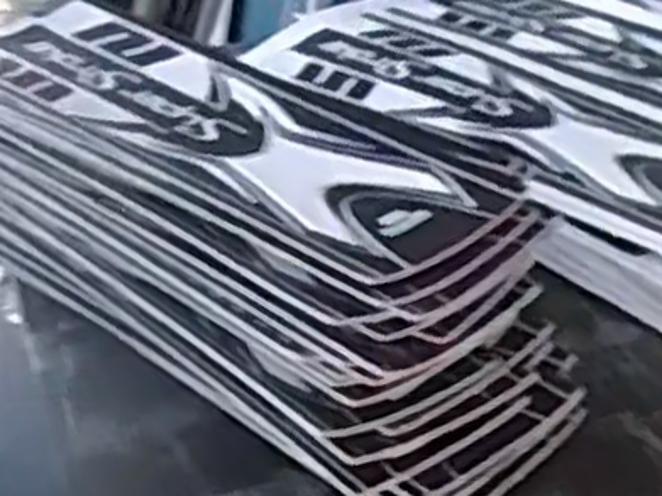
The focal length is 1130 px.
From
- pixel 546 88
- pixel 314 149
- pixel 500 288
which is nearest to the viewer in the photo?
pixel 500 288

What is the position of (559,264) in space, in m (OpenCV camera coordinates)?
(0.084, 0.006, 0.414)

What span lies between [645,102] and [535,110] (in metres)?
0.057

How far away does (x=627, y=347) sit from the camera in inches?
18.61

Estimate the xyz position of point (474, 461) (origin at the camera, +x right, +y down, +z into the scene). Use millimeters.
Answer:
(49, 73, 379)

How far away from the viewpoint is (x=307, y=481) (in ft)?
1.270

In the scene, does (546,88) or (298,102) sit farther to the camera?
(546,88)

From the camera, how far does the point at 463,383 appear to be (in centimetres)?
38.9

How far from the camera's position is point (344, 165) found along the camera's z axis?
43.0 centimetres

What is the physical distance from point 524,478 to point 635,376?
8.6 cm

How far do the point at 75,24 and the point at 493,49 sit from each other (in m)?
0.218

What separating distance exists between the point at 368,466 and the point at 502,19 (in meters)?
0.363

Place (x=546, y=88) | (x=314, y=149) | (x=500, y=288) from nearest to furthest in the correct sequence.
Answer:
(x=500, y=288) → (x=314, y=149) → (x=546, y=88)

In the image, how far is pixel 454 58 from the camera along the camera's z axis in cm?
59.2

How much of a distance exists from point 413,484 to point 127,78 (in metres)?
0.225

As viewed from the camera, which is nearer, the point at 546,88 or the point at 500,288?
the point at 500,288

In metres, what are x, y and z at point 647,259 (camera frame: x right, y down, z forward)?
(0.117, 0.005, 0.414)

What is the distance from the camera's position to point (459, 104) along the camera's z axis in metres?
0.546

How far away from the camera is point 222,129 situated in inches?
17.91

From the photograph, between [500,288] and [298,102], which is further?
[298,102]

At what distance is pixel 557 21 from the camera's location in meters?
0.655

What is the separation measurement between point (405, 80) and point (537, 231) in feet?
0.619

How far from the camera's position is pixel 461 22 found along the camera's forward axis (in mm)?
645
